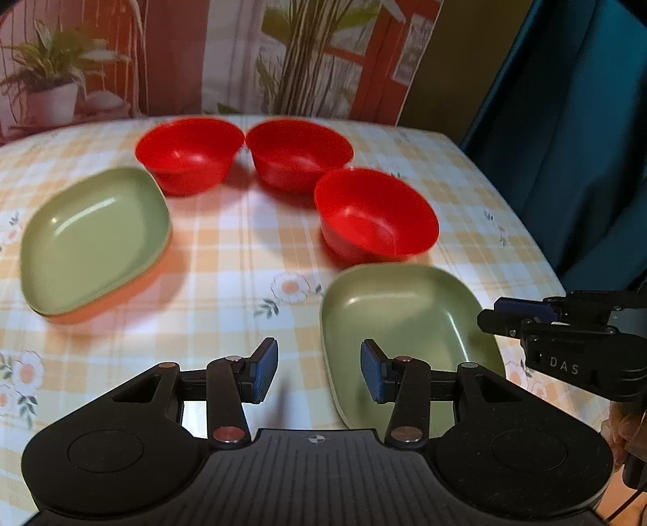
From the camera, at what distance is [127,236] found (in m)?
0.233

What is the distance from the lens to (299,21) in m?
0.375

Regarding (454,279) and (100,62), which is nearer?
(454,279)

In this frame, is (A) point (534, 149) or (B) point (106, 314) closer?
(B) point (106, 314)

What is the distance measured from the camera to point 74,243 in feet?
0.710

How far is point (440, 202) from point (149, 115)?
21.69 inches

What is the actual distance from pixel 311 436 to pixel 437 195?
1.314 feet

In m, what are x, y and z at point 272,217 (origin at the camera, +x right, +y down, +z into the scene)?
(-0.045, -0.057, 0.298)

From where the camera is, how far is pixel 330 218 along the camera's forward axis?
291 mm

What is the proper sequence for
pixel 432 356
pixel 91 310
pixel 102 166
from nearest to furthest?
pixel 91 310, pixel 432 356, pixel 102 166

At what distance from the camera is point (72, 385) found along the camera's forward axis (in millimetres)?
157

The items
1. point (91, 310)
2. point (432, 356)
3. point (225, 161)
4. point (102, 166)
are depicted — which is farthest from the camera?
point (102, 166)

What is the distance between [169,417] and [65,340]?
0.647ft

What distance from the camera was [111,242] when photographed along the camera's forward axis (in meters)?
0.228

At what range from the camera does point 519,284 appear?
0.320 m

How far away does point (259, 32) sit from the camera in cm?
38.3

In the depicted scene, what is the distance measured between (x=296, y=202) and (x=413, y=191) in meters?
0.124

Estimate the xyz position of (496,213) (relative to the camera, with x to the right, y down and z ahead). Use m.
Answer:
(0.282, -0.096, 0.408)

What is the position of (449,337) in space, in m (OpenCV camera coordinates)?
(0.118, 0.056, 0.246)

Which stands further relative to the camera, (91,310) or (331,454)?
(91,310)

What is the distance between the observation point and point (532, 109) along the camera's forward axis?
0.372m

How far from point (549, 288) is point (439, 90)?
0.478 m

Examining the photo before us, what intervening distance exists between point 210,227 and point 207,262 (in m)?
0.043
